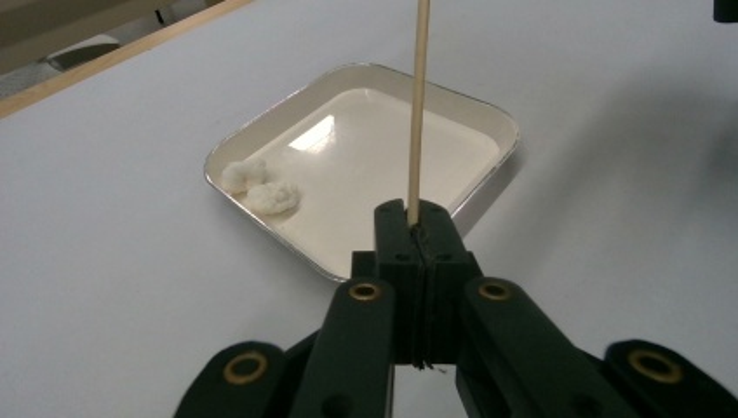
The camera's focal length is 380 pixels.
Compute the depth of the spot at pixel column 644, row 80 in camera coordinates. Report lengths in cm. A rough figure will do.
~27 cm
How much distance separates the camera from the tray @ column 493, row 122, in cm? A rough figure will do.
~24 cm
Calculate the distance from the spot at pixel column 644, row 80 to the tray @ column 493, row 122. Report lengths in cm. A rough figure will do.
~13 cm
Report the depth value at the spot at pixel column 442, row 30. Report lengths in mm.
~347 mm
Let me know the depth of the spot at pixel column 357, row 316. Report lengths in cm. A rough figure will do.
~7 cm
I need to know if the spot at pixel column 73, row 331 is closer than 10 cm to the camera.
No
